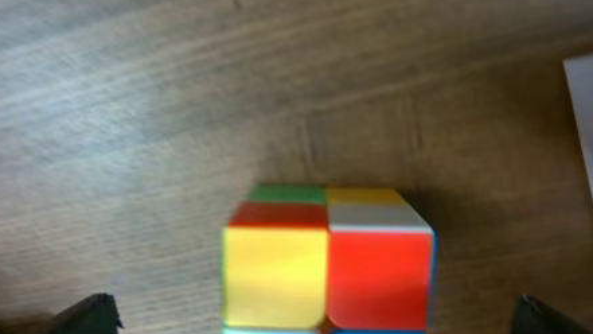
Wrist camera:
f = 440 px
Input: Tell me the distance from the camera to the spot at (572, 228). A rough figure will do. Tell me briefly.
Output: Close to 6 inches.
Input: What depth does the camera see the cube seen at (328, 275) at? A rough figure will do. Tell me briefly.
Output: The camera is 4 inches from the cube seen at (328, 275).
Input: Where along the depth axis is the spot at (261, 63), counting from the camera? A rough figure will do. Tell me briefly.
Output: Close to 6 inches.
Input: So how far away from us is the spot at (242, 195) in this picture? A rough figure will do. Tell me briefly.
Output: It's about 6 inches away.
